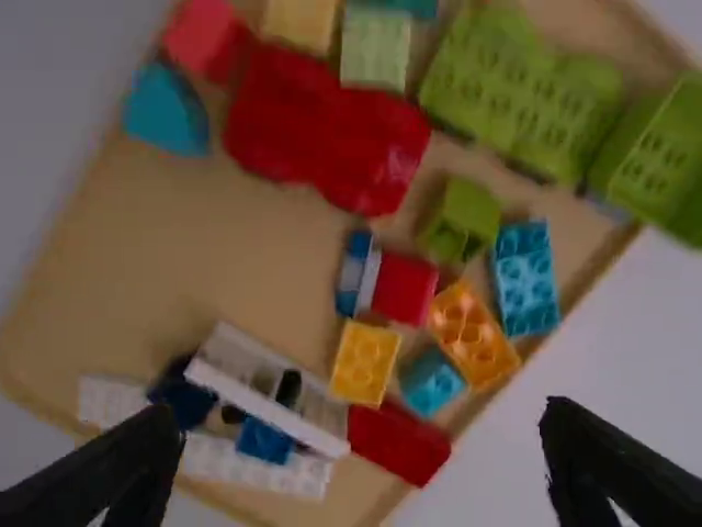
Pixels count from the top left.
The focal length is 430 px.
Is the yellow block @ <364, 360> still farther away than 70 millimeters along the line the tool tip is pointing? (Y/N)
Y.

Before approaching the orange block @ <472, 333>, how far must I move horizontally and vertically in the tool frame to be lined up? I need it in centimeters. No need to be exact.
Right: 6 centimeters and down: 7 centimeters.

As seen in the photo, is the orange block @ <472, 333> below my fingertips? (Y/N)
N.

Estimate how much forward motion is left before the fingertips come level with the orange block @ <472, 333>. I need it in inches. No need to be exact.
Roughly 5 inches.

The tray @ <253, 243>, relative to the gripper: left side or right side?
Left.

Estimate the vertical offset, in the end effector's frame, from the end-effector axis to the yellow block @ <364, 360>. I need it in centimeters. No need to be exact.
Down: 8 centimeters.

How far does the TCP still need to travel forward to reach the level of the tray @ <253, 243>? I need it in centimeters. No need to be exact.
Roughly 16 centimeters.

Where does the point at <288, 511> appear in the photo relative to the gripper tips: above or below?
Below.

